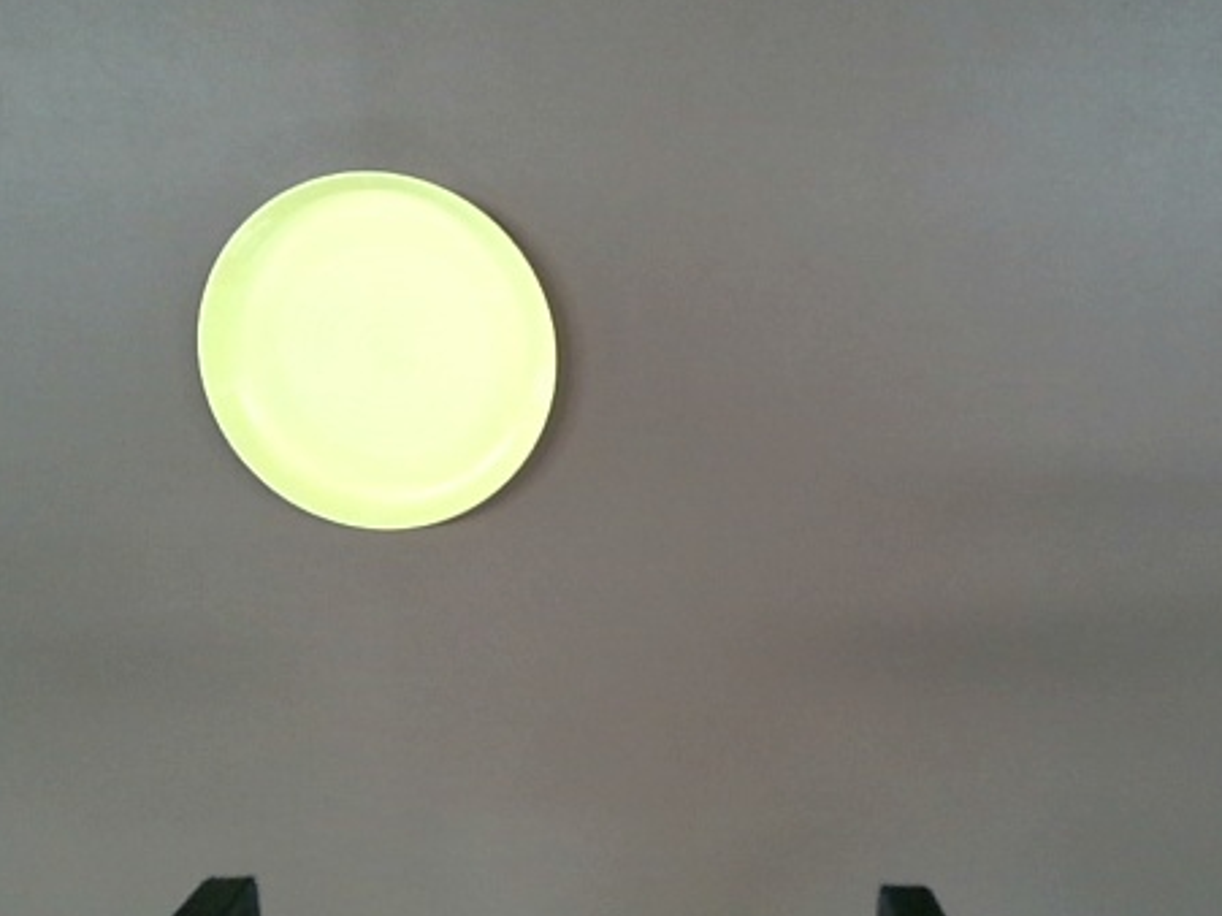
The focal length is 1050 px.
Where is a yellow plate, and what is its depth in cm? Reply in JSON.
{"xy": [375, 329], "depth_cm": 55.5}
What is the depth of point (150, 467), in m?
0.574
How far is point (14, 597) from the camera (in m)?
0.591
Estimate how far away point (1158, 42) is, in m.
0.529
